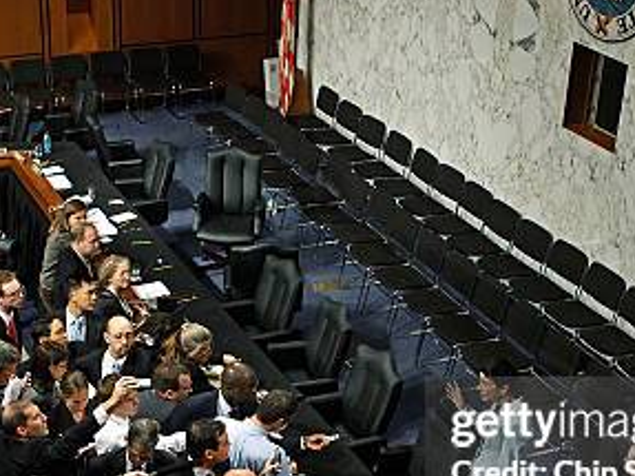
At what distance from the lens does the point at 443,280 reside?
10.1 metres

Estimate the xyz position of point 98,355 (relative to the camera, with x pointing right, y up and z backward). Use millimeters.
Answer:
(-1343, -719, -7454)

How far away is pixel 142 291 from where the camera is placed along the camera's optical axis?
27.8ft

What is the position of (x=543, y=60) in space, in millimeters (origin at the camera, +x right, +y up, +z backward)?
(1907, 1492, -10450)

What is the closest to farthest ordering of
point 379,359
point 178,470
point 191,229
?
point 178,470 < point 379,359 < point 191,229

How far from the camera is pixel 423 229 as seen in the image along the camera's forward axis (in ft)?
33.0

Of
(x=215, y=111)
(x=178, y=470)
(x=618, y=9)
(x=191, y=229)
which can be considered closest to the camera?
(x=178, y=470)

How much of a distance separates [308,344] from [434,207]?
318cm

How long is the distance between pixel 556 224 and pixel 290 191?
2.47 m

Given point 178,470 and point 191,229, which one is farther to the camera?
point 191,229

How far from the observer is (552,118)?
34.1 ft

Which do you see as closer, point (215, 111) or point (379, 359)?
point (379, 359)

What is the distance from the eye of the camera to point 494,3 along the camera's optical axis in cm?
1098

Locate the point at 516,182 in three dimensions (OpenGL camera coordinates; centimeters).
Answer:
(178, 49, -1098)

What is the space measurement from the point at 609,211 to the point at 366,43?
4.26 metres

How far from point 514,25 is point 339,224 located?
2.30 metres

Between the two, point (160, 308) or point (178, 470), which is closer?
point (178, 470)

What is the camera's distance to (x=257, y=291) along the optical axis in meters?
8.97

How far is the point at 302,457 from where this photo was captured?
6.72 meters

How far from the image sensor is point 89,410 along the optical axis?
663cm

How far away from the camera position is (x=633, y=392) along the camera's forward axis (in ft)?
28.1

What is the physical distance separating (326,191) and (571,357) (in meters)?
3.78

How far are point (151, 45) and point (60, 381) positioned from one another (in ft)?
29.8
